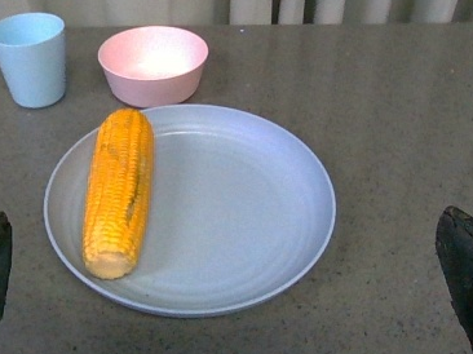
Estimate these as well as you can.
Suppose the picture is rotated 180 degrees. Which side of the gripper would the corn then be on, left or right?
right
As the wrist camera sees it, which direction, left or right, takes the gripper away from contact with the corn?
right
